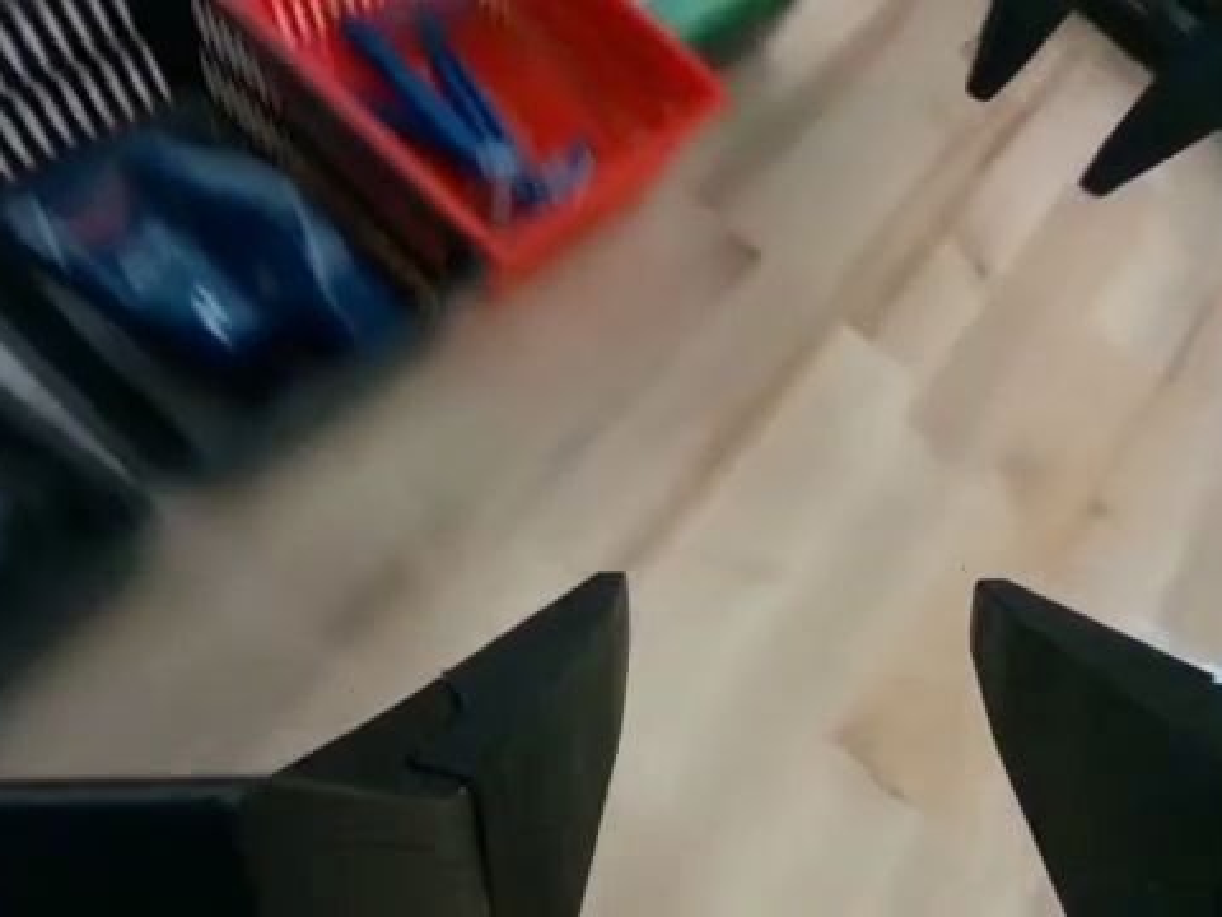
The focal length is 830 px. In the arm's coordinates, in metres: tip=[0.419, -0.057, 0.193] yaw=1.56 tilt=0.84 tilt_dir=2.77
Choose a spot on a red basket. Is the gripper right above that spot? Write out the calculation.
Red basket: pixel (502, 115)
Where the gripper would land: (558, 740)
Gap right in the picture ≈ -0.046 m
Gap up in the picture ≈ 0.235 m
Picture right, in the arm's axes = (cos(yaw), sin(yaw)) = (cos(1.56), sin(1.56)) = (0.011, 1.000)
Picture up, in the arm's axes = (-sin(yaw), cos(yaw)) = (-1.000, 0.011)
Move = gap right × picture right + gap up × picture up = -0.046 × (0.011, 1.000) + 0.235 × (-1.000, 0.011) = (-0.236, -0.043) m
Target = tip + move = (0.419, -0.057) + (-0.236, -0.043) = (0.183, -0.100) m
Length of the move = √((-0.236)² + (-0.043)²) = 0.240 m
Lined up (within 0.02 m)? 0.240 ≥ 0.02, so no
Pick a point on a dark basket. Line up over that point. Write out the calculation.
Dark basket: pixel (148, 281)
Where the gripper would land: (558, 740)
Gap right in the picture ≈ -0.140 m
Gap up in the picture ≈ 0.126 m
Picture right, in the arm's axes = (cos(yaw), sin(yaw)) = (cos(1.56), sin(1.56)) = (0.011, 1.000)
Picture up, in the arm's axes = (-sin(yaw), cos(yaw)) = (-1.000, 0.011)
Move = gap right × picture right + gap up × picture up = -0.140 × (0.011, 1.000) + 0.126 × (-1.000, 0.011) = (-0.128, -0.139) m
Target = tip + move = (0.419, -0.057) + (-0.128, -0.139) = (0.291, -0.196) m
Length of the move = √((-0.128)² + (-0.139)²) = 0.189 m
Lined up before moving (within 0.02 m)? 0.189 ≥ 0.02, so no
